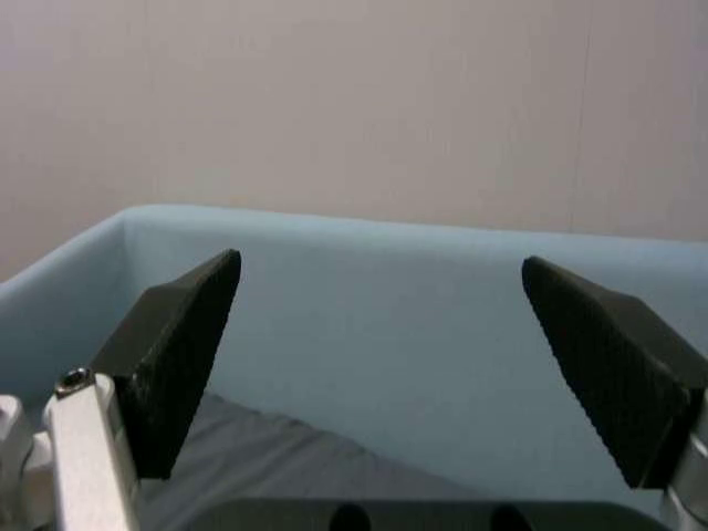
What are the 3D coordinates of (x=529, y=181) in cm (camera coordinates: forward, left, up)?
(73.5, -36.6, 13.1)

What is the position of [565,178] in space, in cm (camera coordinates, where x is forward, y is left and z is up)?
(71.1, -42.8, 13.2)

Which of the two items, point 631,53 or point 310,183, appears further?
point 310,183

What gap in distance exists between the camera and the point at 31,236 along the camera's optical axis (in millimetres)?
1367

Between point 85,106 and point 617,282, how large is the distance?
1.477 m

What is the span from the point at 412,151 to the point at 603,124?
1.199ft

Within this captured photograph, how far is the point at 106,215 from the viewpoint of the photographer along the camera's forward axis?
1.202 m

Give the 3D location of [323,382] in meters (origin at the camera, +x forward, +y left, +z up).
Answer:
(0.831, 0.064, -0.200)

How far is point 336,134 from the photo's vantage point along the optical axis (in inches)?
33.95

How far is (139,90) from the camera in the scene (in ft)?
3.481

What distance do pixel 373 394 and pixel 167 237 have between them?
62.3 centimetres

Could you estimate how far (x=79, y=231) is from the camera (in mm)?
1267

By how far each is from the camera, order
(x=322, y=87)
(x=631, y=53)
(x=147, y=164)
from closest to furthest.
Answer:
(x=631, y=53) → (x=322, y=87) → (x=147, y=164)

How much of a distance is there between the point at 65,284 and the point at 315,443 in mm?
697

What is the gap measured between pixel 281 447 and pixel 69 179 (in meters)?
1.079

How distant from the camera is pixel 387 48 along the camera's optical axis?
0.786 m

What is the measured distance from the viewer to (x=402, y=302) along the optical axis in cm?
73.5

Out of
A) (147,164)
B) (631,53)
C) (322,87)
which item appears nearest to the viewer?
(631,53)

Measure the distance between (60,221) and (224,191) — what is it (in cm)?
75.9

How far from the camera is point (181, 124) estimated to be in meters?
1.025

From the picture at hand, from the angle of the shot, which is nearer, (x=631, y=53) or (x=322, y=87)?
(x=631, y=53)

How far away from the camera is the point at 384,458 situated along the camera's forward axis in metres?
0.784

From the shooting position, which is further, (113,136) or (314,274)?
(113,136)
